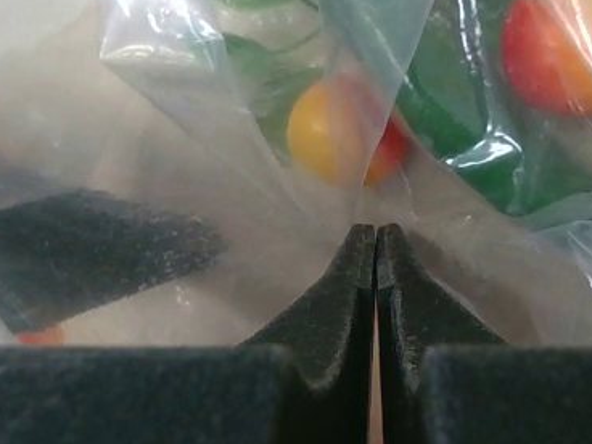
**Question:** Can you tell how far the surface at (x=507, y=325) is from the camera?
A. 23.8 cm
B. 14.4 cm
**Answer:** B.

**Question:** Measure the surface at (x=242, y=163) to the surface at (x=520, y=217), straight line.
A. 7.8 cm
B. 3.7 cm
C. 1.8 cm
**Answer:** A.

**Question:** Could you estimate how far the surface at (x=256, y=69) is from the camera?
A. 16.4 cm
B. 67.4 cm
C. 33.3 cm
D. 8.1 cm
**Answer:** A.

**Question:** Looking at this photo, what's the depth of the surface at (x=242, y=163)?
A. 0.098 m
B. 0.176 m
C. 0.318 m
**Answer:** B.

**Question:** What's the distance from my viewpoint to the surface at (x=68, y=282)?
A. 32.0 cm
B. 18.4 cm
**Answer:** B.

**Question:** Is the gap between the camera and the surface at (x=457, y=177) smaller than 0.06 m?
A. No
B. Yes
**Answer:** A.

